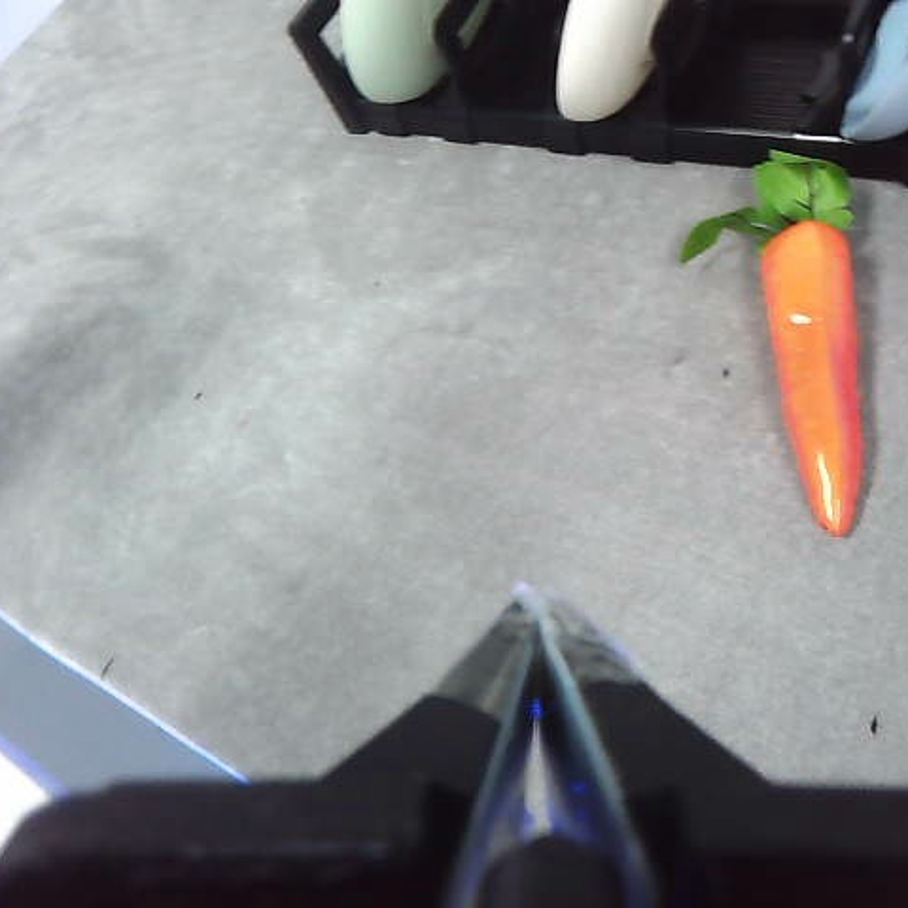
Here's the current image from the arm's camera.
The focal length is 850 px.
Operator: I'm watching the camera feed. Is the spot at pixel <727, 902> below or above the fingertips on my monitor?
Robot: below
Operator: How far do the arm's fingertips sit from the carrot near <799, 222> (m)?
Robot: roughly 0.315 metres
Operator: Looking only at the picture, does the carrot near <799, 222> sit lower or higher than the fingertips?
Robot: higher
